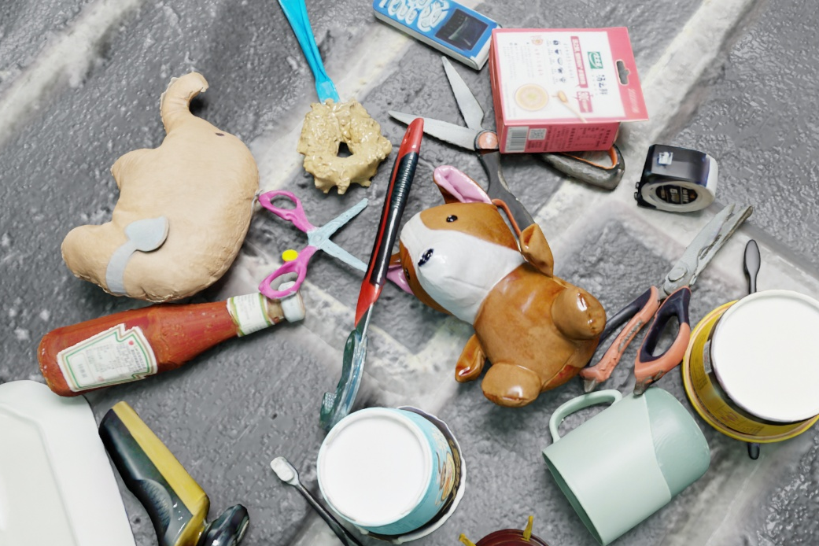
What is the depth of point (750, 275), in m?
0.609
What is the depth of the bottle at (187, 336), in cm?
60.5
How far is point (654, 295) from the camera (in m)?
0.592
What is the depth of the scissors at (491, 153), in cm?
66.1
